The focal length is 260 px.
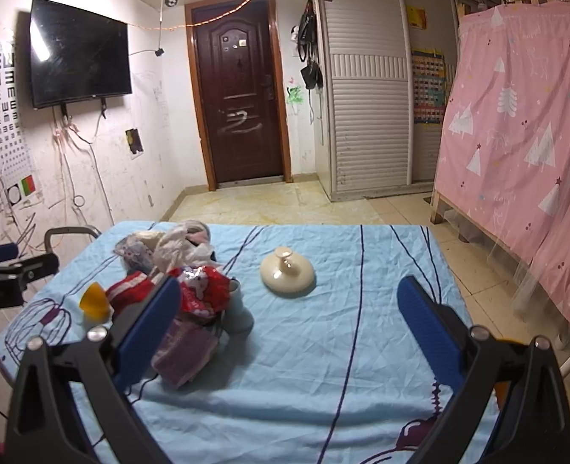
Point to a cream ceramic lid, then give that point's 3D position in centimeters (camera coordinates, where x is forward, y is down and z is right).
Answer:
(287,273), at (29.1, 4.6, 0.3)

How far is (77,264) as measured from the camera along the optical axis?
13.49 inches

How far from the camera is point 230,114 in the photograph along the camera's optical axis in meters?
2.419

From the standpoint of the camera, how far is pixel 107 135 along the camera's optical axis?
1.272m

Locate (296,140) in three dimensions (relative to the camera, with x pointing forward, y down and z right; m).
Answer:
(2.521, -0.918, 0.110)

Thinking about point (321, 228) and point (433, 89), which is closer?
point (321, 228)

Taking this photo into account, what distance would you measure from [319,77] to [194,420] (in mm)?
2062

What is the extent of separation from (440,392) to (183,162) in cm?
280.4

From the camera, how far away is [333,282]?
0.290 m

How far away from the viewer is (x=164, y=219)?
213.9 centimetres

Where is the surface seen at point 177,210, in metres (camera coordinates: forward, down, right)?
(2.371, -0.196, -1.036)

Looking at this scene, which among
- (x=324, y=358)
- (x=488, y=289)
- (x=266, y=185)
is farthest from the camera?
(x=266, y=185)

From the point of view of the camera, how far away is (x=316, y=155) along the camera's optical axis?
8.120 ft

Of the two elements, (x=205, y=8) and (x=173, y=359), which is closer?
(x=173, y=359)

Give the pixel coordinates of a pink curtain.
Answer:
[539, 131]

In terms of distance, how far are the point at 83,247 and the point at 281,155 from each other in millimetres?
2078

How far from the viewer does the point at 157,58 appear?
1.859 metres

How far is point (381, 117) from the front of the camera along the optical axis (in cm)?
186.0

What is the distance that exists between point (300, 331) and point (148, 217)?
6.400 ft
